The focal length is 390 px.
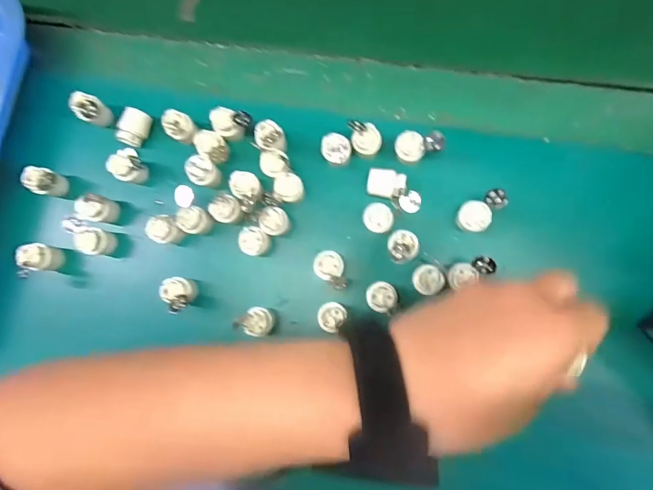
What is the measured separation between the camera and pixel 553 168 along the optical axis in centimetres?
30.8

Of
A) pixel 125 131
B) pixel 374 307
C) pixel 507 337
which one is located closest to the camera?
pixel 507 337

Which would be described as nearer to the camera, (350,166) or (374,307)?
(374,307)

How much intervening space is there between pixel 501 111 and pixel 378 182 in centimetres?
11.6

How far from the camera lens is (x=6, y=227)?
353mm

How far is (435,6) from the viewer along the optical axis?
36.3 centimetres

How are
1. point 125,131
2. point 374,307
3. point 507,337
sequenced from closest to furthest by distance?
1. point 507,337
2. point 374,307
3. point 125,131

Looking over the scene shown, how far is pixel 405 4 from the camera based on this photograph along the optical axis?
36.5 centimetres

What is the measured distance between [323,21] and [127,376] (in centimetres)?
33.2

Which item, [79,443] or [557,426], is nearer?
[79,443]

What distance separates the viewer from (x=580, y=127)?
0.302 metres

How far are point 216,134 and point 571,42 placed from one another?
319 millimetres

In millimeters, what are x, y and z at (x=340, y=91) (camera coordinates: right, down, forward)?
(12, -127, 326)

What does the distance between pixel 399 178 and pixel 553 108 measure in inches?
5.18

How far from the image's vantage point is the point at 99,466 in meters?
0.192

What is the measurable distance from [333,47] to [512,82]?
15.9 centimetres

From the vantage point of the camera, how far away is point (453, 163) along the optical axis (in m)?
0.325

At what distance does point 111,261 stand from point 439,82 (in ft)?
1.087

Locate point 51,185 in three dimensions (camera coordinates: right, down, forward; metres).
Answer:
(-0.221, -0.048, 0.315)

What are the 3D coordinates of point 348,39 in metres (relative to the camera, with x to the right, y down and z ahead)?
(0.021, -0.192, 0.366)

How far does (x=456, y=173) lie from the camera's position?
0.326m

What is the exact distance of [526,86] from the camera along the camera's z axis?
30.8 cm

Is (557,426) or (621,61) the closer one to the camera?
(557,426)
